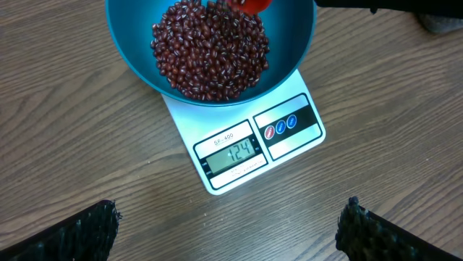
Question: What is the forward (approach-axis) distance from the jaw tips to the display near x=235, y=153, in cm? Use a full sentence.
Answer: Depth-wise, along the approach, the display near x=235, y=153 lies in front of the fingers by 15.2 centimetres.

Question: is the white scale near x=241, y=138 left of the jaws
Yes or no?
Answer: no

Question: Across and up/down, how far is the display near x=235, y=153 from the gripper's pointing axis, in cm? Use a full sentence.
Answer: To line the gripper up with the display near x=235, y=153 in its own frame, it should move 0.4 centimetres right and 6.4 centimetres down.

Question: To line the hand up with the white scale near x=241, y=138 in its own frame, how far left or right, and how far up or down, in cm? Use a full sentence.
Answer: In the end effector's frame, pointing the fingers straight at the white scale near x=241, y=138 calls for a shift of 1.1 centimetres right and 4.9 centimetres down.

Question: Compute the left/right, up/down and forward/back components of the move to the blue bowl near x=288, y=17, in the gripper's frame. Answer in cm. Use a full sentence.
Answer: Using the gripper's own axes, the move from the fingertips to the blue bowl near x=288, y=17 is 5.5 centimetres right, 7.2 centimetres up and 18.4 centimetres forward.

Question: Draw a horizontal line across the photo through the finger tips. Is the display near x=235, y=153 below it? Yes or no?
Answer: No.

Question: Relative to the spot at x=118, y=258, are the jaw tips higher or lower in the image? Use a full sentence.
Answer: The jaw tips are higher in the image.

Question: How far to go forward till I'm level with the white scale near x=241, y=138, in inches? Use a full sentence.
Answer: The axial distance from the jaws to the white scale near x=241, y=138 is 6.3 inches.

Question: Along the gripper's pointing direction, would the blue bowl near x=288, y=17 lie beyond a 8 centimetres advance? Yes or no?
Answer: yes

